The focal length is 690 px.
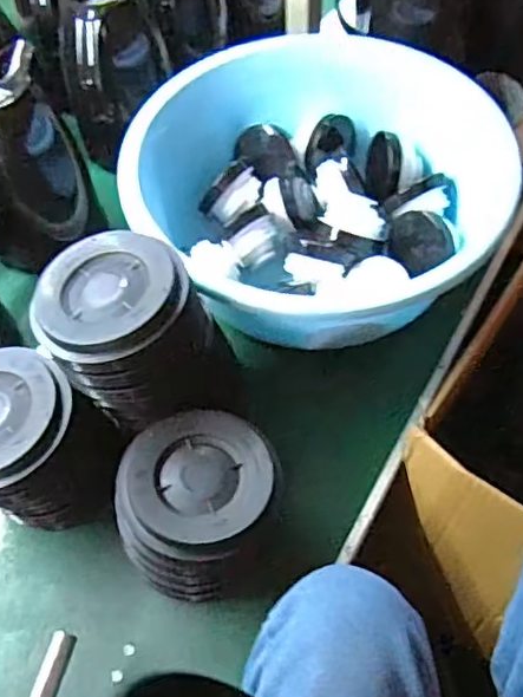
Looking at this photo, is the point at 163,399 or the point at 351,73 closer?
the point at 163,399

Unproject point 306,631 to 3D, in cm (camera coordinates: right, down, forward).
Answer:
(3.0, 18.6, 45.0)

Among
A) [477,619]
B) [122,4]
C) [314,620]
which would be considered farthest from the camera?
[122,4]

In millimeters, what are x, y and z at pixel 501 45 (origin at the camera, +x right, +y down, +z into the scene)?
(288, -363, 842)

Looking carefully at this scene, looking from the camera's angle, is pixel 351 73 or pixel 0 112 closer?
pixel 0 112

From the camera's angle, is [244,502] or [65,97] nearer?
[244,502]

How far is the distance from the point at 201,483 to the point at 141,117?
15.26 inches

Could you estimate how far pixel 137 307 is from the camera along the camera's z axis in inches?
20.05

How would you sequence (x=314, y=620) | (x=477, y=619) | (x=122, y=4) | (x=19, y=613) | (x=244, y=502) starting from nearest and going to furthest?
(x=314, y=620), (x=244, y=502), (x=19, y=613), (x=477, y=619), (x=122, y=4)

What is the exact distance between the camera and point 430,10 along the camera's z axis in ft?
2.560

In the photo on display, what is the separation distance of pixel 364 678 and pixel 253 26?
2.908 feet

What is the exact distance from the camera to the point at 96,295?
0.531 meters

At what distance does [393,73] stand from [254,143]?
0.173 metres

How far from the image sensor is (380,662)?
0.431 m

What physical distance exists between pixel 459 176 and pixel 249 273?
0.820ft

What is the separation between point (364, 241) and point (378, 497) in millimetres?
267

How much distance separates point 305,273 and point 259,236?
0.212 feet

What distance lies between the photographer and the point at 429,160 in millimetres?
778

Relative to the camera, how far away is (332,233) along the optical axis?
73.0cm

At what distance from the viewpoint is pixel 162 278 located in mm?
522

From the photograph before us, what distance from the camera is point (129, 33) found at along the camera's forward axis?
774 millimetres

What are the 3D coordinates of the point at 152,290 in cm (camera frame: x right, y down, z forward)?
(-8.1, -4.3, 51.7)

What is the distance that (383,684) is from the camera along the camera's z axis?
42.7 centimetres
